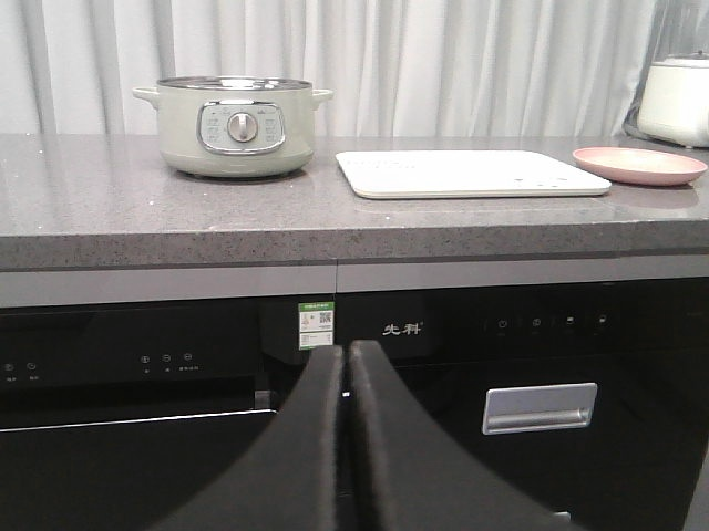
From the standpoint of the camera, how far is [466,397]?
756 millimetres

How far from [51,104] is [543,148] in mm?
1025

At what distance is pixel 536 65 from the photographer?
1.234 metres

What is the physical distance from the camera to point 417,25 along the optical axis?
3.844 feet

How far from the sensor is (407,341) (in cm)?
71.1

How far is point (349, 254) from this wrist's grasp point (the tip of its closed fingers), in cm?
52.6

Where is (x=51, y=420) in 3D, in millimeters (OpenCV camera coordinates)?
(-345, 212, 657)

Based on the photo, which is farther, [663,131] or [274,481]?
[663,131]

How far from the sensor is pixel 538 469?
32.30 inches

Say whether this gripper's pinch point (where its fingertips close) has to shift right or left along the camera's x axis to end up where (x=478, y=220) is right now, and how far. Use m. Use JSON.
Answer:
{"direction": "right", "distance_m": 0.168}

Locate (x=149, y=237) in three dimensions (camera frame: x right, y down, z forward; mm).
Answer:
(-211, -6, 604)

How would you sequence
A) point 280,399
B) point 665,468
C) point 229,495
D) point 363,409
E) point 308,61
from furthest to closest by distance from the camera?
point 308,61 > point 665,468 > point 280,399 > point 363,409 > point 229,495

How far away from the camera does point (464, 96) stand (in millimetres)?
1257

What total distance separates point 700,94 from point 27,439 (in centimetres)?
131.1

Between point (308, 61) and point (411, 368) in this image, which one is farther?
point (308, 61)

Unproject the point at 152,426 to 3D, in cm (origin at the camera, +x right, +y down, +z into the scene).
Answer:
(-23.1, 22.5, 67.4)

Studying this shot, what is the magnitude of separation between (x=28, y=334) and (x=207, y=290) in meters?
0.204

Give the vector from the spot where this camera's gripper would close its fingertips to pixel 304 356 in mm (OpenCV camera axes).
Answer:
(-47, 115, 575)

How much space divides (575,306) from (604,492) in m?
0.342

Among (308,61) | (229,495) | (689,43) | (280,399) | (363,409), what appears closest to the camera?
(229,495)

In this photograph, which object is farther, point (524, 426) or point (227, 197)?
point (524, 426)

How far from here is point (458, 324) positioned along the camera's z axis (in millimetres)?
714

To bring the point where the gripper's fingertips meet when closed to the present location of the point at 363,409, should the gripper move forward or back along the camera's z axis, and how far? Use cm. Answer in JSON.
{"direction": "back", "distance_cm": 3.0}

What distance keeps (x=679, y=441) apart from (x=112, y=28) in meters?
1.257

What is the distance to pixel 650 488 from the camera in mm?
867

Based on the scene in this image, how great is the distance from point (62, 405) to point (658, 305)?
0.776 metres

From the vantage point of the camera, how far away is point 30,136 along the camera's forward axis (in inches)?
44.15
